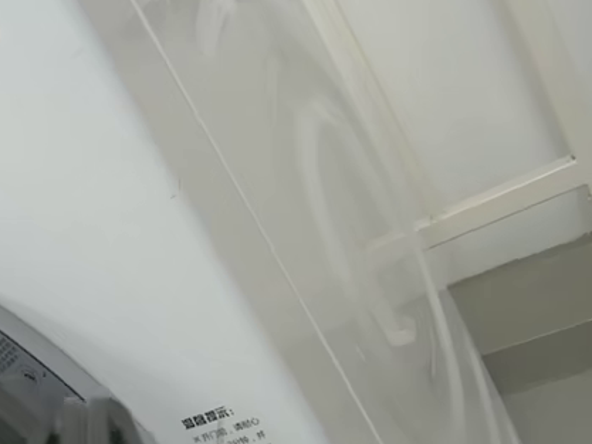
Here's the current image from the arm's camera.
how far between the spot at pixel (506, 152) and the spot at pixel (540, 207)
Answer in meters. 0.11
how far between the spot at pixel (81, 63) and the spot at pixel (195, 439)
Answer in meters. 0.15
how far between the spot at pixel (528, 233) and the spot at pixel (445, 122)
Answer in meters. 0.23
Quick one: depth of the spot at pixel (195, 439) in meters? 0.27
